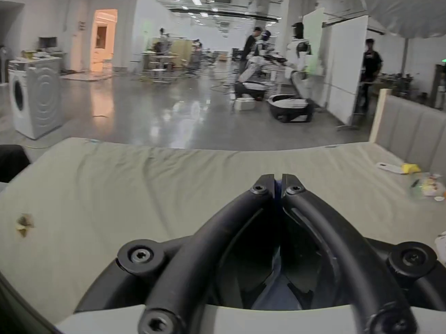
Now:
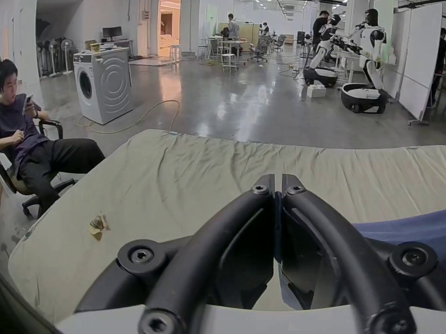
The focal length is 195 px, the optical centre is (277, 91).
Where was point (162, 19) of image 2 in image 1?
[98, 32]
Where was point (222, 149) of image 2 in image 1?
[137, 154]
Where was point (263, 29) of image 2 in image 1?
[196, 45]
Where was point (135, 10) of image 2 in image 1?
[72, 20]
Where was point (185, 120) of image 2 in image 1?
[115, 135]
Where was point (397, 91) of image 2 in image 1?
[326, 101]
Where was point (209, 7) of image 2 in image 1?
[145, 21]
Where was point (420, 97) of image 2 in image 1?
[347, 104]
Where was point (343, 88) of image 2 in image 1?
[271, 99]
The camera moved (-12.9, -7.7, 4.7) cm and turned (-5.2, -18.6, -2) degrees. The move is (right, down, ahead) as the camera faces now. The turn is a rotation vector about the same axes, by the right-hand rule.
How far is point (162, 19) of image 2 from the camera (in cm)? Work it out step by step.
Match in image 1: (98, 32)
Lens distortion: too large to triangulate
Depth by eye ≈ 623.8 cm
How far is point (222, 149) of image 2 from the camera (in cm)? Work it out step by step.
Match in image 1: (137, 154)
Lens distortion: too large to triangulate
Depth by eye ≈ 90.8 cm
